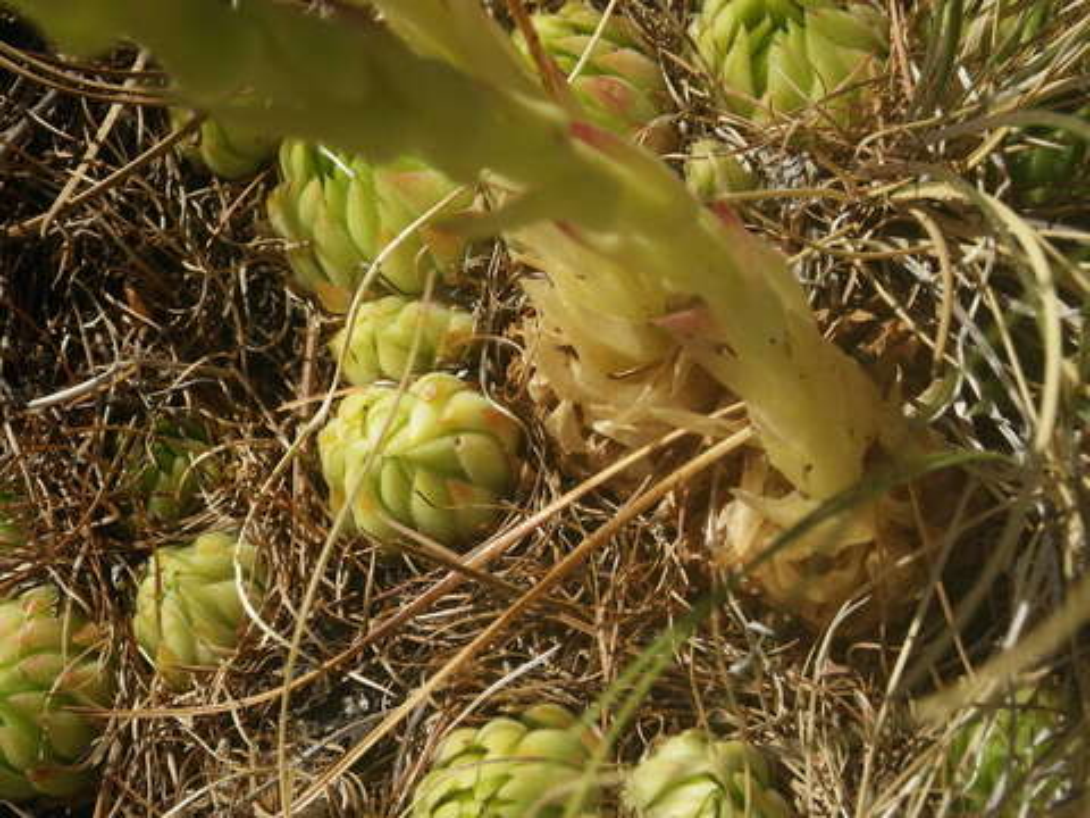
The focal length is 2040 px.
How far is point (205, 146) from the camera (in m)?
0.282
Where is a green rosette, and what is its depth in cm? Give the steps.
Position in the image: (362, 221)
Endpoints: (269, 198), (464, 248)
Size in the image = √((464 - 269)² + (248 - 198)²) = 201 px
True size ≈ 2.6 cm
Distance from the camera = focal length × true size / size in the image = 2040 × 2.6 / 201 = 26.4 cm
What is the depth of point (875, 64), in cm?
25.0
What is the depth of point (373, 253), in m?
0.264
